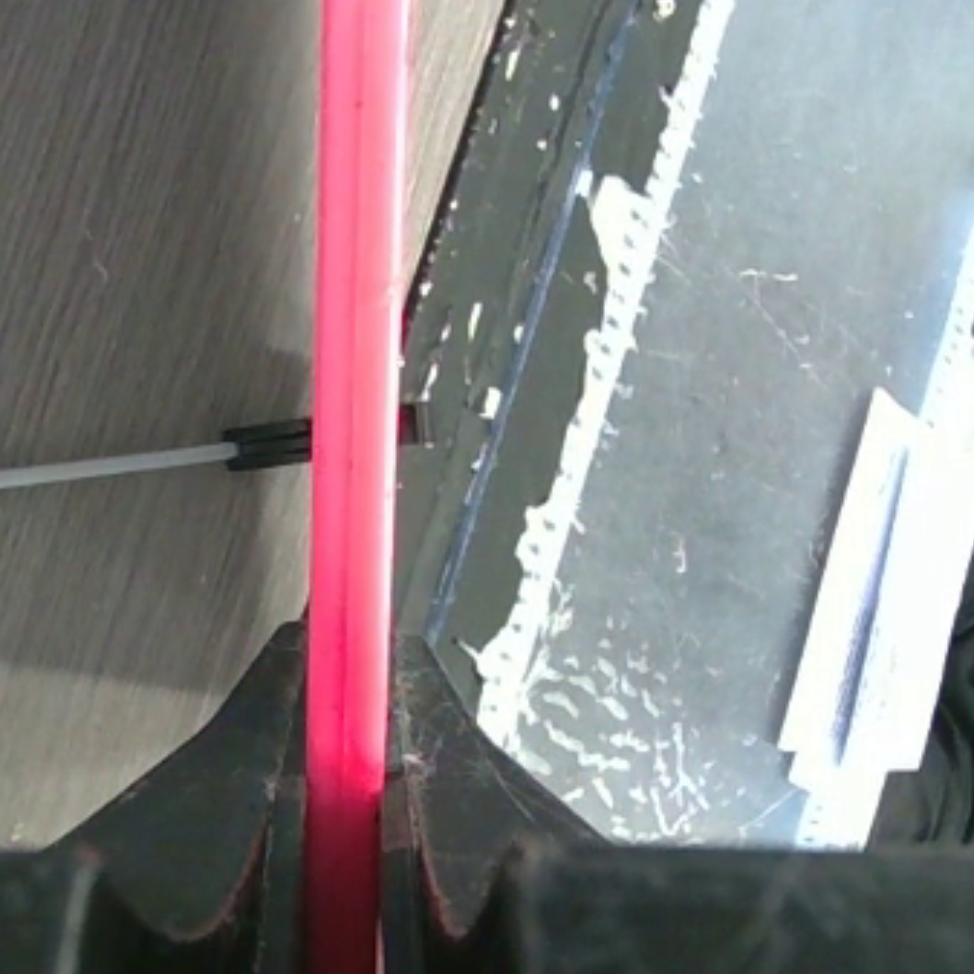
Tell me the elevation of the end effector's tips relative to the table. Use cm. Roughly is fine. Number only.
19
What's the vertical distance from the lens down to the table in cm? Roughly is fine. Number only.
30
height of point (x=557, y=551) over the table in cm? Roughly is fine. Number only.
0
